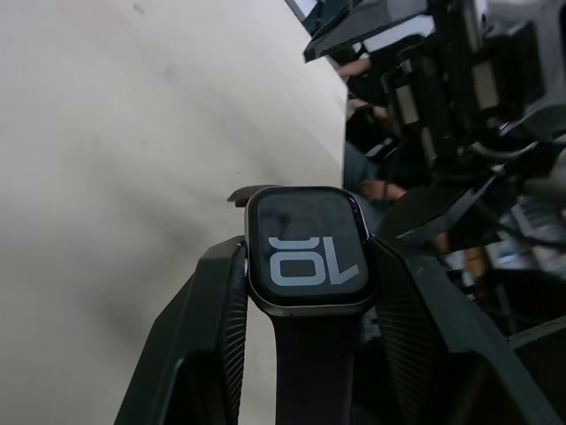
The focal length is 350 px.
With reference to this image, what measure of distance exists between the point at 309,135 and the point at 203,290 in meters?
0.35

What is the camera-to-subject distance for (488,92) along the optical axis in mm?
145

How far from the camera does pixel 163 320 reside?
6.5cm

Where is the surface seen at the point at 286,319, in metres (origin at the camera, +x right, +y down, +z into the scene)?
(0.001, 0.027, 0.088)

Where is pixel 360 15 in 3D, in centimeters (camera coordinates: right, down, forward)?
(3.1, -7.8, 13.8)

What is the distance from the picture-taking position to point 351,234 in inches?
3.91

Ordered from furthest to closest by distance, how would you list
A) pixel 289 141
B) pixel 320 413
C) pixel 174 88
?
1. pixel 289 141
2. pixel 174 88
3. pixel 320 413

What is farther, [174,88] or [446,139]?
[174,88]

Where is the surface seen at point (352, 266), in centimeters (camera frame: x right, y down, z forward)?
(1.8, 1.5, 9.2)

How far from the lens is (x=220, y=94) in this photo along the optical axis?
0.30 meters

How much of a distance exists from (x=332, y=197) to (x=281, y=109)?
0.939ft

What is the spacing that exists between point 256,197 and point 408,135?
10.7 cm

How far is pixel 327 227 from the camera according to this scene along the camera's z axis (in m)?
0.10

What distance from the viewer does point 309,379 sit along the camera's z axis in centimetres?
8.8

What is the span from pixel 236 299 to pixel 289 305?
0.050 ft

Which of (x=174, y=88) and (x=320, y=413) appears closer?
(x=320, y=413)

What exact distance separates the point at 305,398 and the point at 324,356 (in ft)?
0.04

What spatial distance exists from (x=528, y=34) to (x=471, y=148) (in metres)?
0.05

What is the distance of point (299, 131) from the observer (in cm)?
38.2

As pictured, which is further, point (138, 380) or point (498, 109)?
point (498, 109)

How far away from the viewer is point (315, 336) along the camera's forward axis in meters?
0.09

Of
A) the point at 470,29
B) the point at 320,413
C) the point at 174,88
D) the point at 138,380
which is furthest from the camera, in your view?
the point at 174,88

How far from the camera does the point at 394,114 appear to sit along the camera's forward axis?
0.18m
